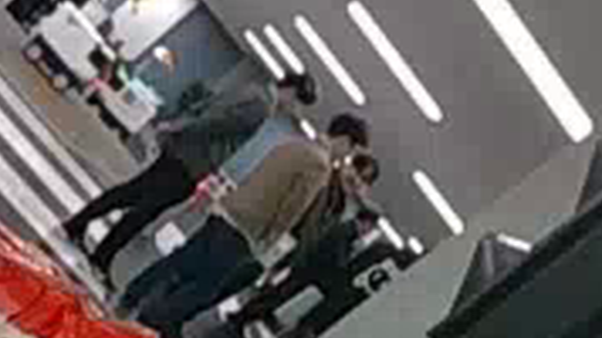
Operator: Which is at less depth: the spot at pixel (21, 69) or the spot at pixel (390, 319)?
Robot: The spot at pixel (390, 319).
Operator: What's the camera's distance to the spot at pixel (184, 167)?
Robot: Approximately 4.52 m.
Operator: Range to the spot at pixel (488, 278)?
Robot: Approximately 1.78 m.
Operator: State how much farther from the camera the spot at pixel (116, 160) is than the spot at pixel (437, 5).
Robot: Approximately 2.37 m.
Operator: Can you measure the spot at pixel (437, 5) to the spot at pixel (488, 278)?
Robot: Approximately 3.50 m.
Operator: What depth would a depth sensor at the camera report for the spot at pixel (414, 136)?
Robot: Approximately 8.07 m.
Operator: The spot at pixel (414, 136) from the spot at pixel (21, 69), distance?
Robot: Approximately 4.06 m.
